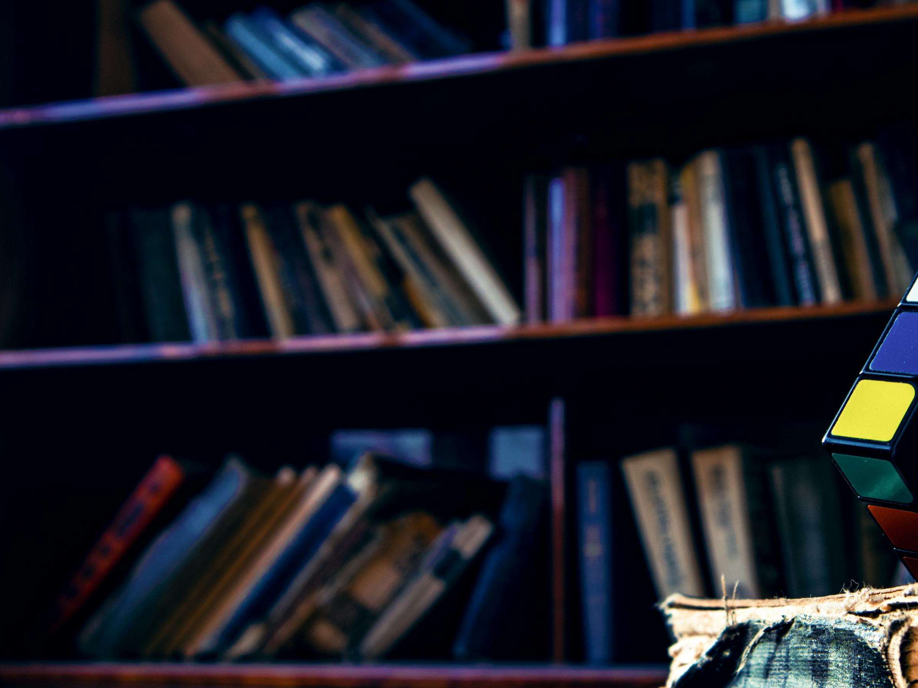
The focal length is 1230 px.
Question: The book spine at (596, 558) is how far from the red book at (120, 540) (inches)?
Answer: ~20.1 in

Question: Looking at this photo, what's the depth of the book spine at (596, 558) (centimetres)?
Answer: ~124.0 cm

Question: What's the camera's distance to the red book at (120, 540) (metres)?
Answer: ~1.311 m

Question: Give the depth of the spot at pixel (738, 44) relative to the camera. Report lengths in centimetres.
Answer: ~117.0 cm

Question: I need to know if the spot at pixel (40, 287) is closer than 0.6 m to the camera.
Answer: no

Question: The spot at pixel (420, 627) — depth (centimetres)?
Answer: ~126.4 cm

